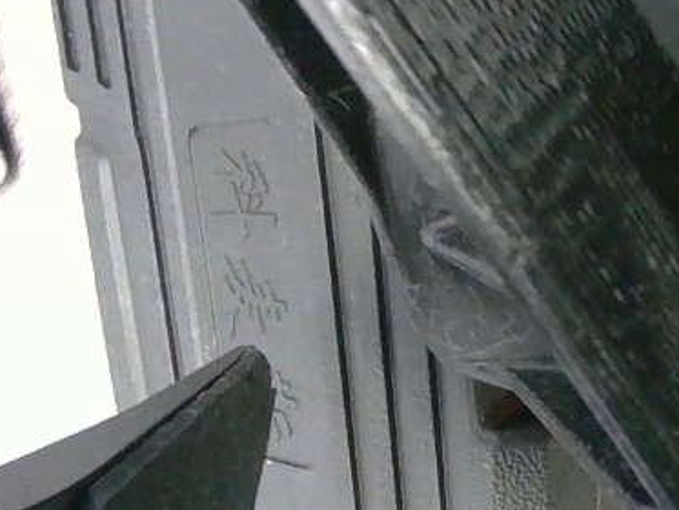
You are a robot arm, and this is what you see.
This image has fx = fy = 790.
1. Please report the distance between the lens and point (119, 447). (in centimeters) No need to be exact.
10 cm
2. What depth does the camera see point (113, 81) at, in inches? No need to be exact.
8 in
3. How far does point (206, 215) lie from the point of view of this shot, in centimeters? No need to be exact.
19 cm
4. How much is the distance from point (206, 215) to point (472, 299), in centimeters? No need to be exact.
11 cm
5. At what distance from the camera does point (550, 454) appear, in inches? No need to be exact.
6 in
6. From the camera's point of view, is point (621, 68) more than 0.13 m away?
no
